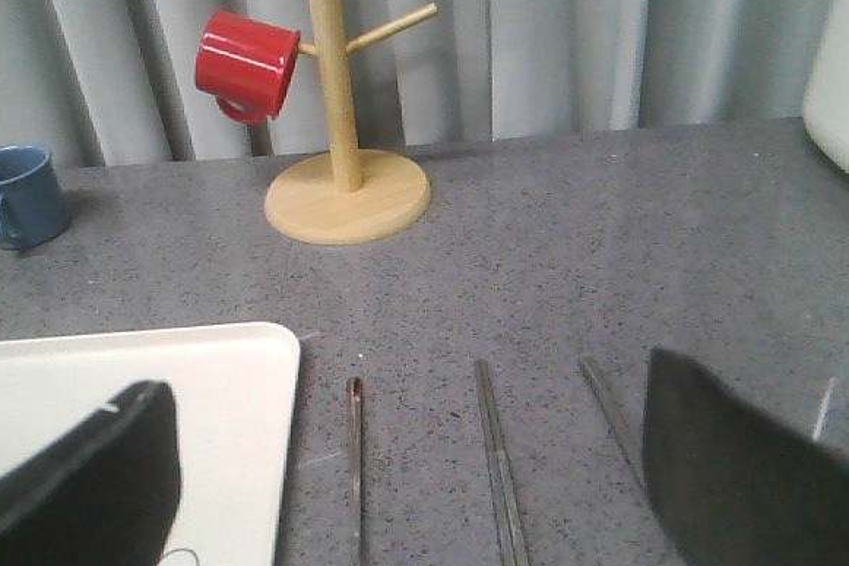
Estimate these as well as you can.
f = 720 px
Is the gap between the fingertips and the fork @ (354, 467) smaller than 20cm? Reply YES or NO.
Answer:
NO
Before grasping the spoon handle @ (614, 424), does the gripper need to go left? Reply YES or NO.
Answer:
NO
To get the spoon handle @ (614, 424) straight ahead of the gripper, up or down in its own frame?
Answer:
down
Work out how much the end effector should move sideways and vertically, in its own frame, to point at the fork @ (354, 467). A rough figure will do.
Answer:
0.03m to the left / 0.19m down
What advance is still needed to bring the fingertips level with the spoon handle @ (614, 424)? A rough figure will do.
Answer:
about 0.25m
